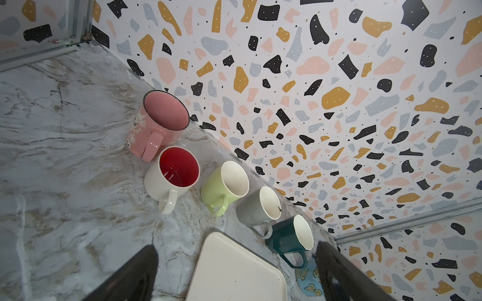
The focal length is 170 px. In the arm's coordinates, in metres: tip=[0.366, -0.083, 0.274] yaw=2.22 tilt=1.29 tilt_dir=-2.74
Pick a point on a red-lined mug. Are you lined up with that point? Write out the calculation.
Red-lined mug: at (173, 174)
Going straight down, the gripper lands at: (118, 292)
Gap right in the image ≈ 0.025 m
Gap up in the image ≈ 0.200 m
Image right, in the arm's axes = (cos(yaw), sin(yaw)) = (cos(2.22), sin(2.22)) = (-0.605, 0.797)
Image up, in the arm's axes = (-sin(yaw), cos(yaw)) = (-0.797, -0.605)
Move = gap right · image right + gap up · image up = 0.025 · (-0.605, 0.797) + 0.200 · (-0.797, -0.605) = (-0.175, -0.101) m
Target = tip + move = (0.366, -0.083) + (-0.175, -0.101) = (0.191, -0.184) m
Length of the move = √((-0.175)² + (-0.101)²) = 0.202 m
Lined up (within 0.02 m)? 0.202 ≥ 0.02, so no
